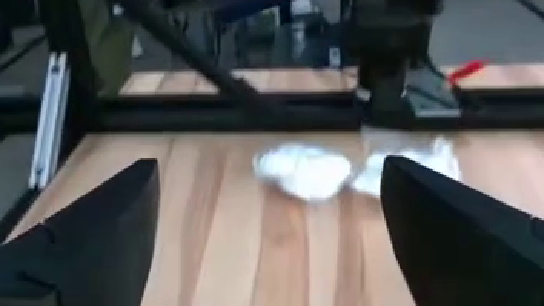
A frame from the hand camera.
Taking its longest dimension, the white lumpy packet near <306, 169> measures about 9 cm.
